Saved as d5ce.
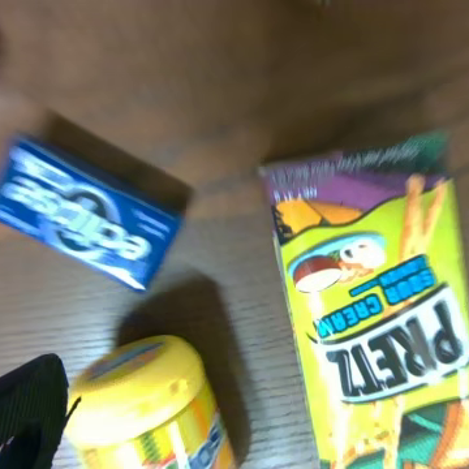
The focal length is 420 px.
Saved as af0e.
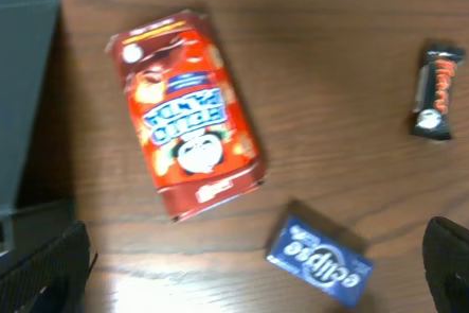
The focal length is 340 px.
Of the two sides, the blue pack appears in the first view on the left.
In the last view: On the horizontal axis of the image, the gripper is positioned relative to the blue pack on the left.
